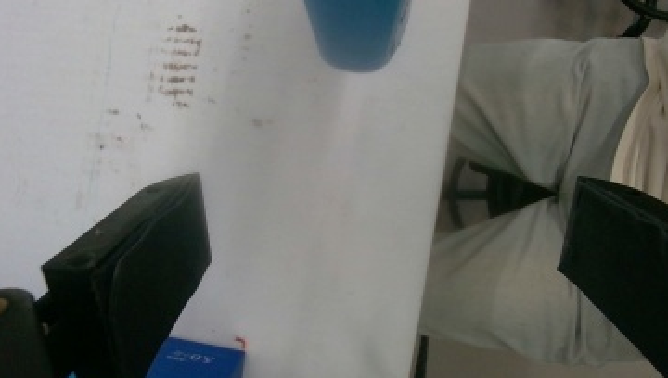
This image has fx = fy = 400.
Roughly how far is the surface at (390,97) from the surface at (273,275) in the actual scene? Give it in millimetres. 182 millimetres
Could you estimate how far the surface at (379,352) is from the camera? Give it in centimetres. 34.5 centimetres
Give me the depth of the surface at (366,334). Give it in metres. 0.345 metres
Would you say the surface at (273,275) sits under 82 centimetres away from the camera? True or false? true
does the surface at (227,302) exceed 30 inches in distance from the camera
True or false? false
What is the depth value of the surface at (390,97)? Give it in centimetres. 34.3 centimetres
